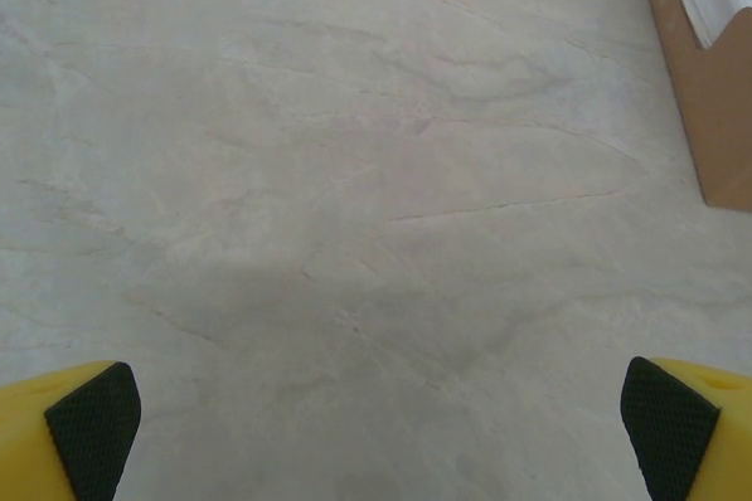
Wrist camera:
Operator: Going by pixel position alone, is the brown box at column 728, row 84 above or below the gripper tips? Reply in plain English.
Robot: In the image, the brown box at column 728, row 84 is above the gripper tips.
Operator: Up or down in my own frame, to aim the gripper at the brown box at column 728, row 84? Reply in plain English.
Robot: In the gripper frame, the vertical direction toward the brown box at column 728, row 84 is up.
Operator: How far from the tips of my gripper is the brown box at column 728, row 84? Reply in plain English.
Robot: Right now, the brown box at column 728, row 84 is 20.2 cm from the gripper tips.
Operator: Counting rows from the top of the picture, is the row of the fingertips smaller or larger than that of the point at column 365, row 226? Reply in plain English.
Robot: The row number is larger for the fingertips.
